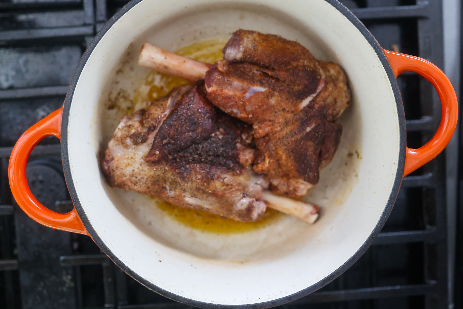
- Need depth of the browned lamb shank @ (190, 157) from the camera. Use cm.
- 33 cm
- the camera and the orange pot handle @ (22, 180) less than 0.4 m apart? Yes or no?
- yes
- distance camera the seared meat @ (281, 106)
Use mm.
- 320 mm
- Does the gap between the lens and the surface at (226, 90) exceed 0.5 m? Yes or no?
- no
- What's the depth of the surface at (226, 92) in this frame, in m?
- 0.32 m
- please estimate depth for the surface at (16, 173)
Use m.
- 0.29 m
